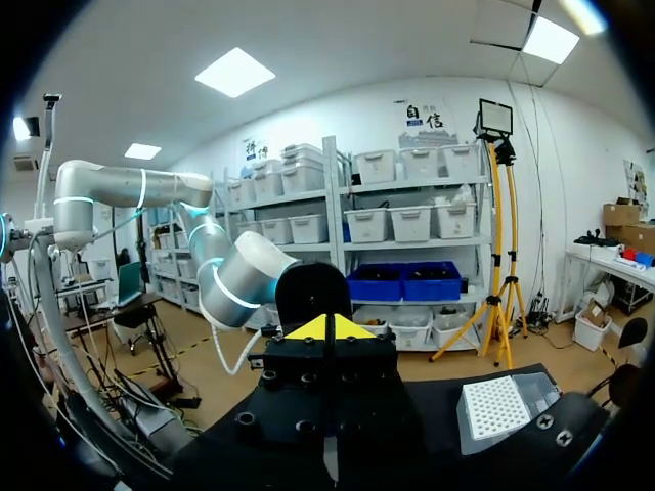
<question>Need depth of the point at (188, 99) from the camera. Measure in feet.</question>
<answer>5.3 ft</answer>
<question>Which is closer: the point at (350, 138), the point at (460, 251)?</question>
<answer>the point at (460, 251)</answer>
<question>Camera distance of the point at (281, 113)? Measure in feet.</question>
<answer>7.6 ft</answer>
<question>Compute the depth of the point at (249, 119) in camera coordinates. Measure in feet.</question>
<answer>8.1 ft</answer>
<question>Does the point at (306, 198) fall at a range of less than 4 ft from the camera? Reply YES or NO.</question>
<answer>NO</answer>
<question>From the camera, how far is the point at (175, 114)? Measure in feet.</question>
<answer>5.9 ft</answer>
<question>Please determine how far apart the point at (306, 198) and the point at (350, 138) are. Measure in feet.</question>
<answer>2.8 ft</answer>
